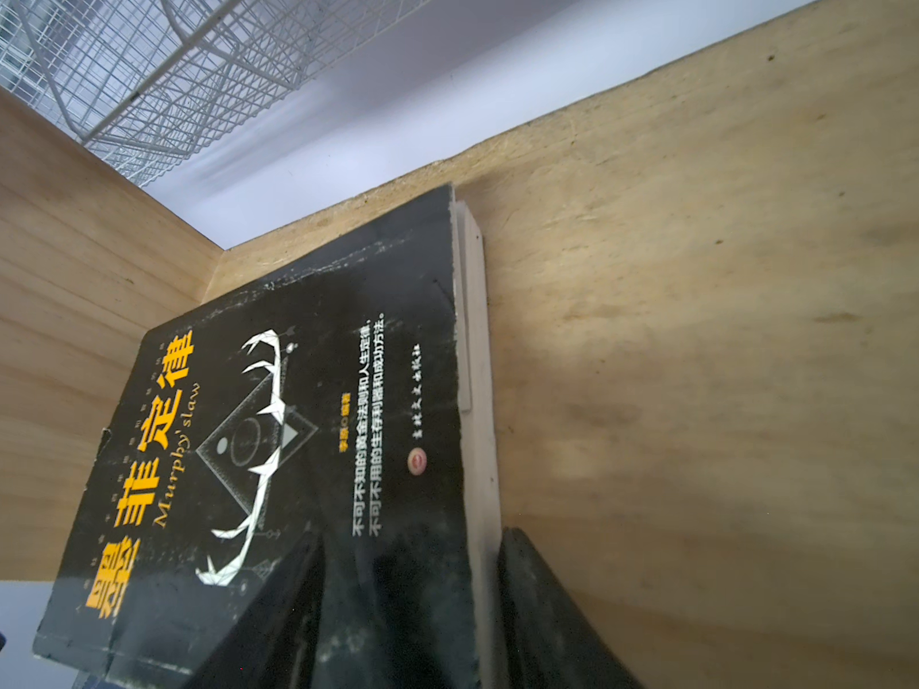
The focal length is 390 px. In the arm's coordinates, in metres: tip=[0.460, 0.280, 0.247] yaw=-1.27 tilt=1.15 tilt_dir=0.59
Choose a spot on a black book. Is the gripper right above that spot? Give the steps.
Black book: at (302, 412)
Spot straight below the gripper: (405, 552)
Error right in the image ≈ -0.037 m
Error up in the image ≈ 0.041 m
Image right, in the arm's axes = (cos(yaw), sin(yaw)) = (cos(-1.27), sin(-1.27)) = (0.296, -0.955)
Image up, in the arm's axes = (-sin(yaw), cos(yaw)) = (0.955, 0.296)
Move = error right × image right + error up × image up = -0.037 × (0.296, -0.955) + 0.041 × (0.955, 0.296) = (0.028, 0.047) m
Target = tip + move = (0.460, 0.280) + (0.028, 0.047) = (0.488, 0.327) m
Length of the move = √(0.028² + 0.047²) = 0.055 m
Lined up (within 0.02 m)? 0.055 ≥ 0.02, so no
